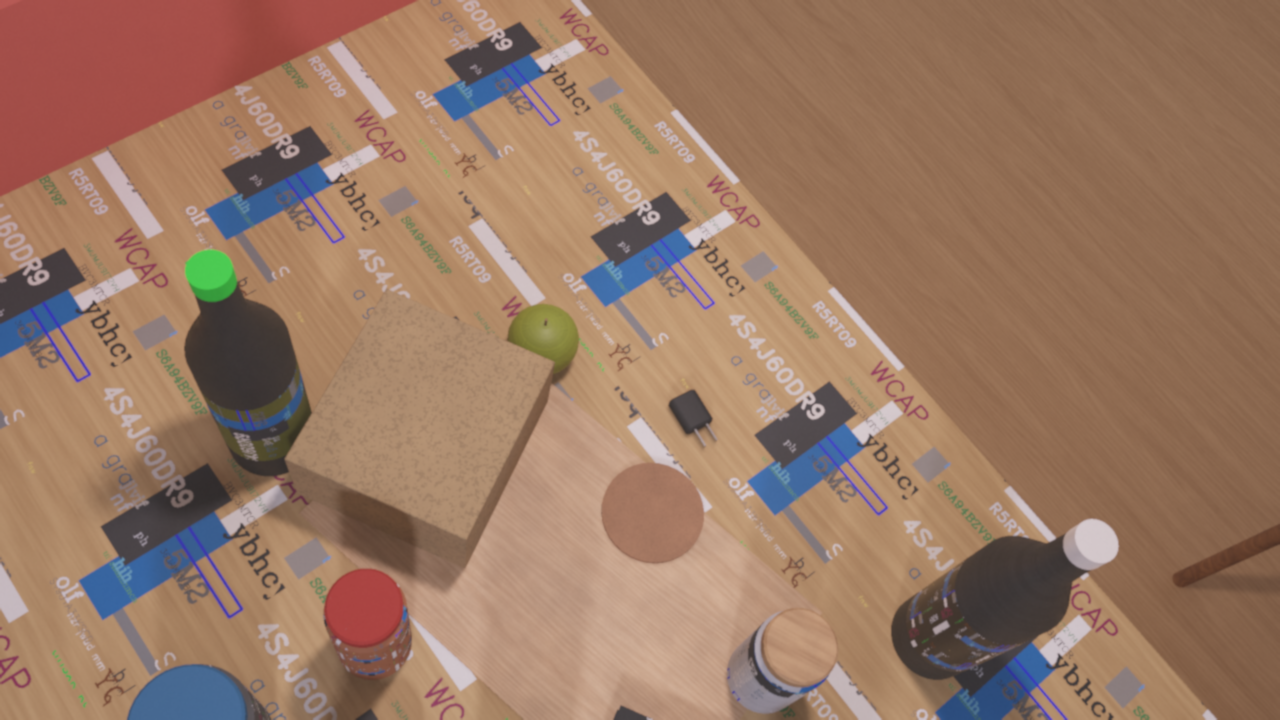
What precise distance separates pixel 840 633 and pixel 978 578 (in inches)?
7.75

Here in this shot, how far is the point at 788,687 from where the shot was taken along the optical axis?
35.35 inches

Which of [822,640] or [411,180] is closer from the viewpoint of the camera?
[822,640]

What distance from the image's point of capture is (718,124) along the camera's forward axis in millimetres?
2365

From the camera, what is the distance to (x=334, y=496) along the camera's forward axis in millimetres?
982

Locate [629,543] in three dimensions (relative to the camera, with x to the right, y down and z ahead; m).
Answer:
(-0.009, 0.162, 1.042)

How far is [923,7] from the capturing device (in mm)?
2578

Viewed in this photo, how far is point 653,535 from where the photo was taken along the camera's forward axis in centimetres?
104.8

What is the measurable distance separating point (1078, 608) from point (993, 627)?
0.249 m

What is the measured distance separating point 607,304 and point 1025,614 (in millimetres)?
489

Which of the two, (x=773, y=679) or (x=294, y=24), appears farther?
(x=294, y=24)

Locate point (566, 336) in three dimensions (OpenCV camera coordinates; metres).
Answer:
(-0.066, -0.021, 1.062)

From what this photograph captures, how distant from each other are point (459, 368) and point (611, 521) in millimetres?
193

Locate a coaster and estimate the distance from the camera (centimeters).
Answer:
(652, 512), 105.7 centimeters

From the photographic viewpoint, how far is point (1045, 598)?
839mm

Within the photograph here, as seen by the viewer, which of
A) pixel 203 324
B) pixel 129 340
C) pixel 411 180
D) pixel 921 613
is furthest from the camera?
pixel 411 180

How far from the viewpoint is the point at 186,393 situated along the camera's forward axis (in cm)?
104.8

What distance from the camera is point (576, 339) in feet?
3.526
